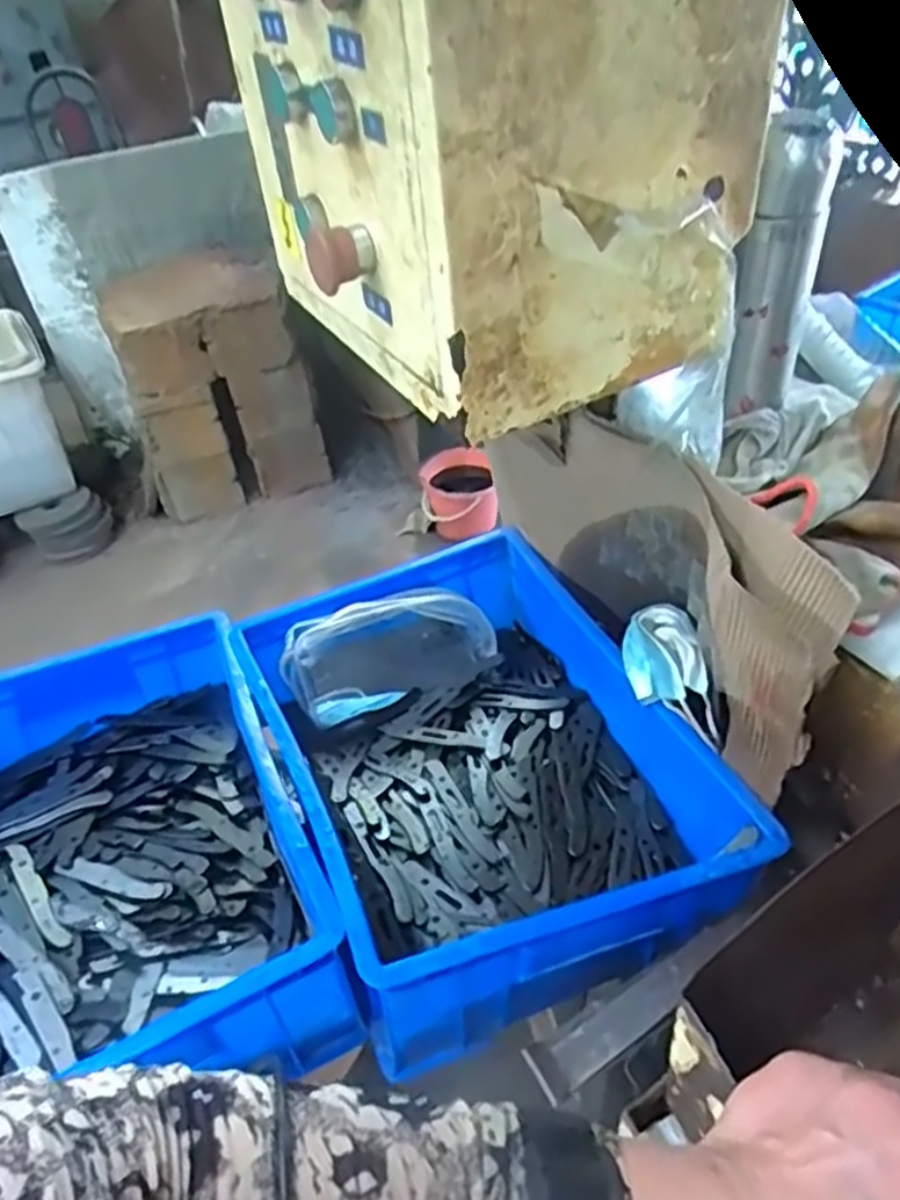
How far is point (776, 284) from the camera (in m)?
0.543
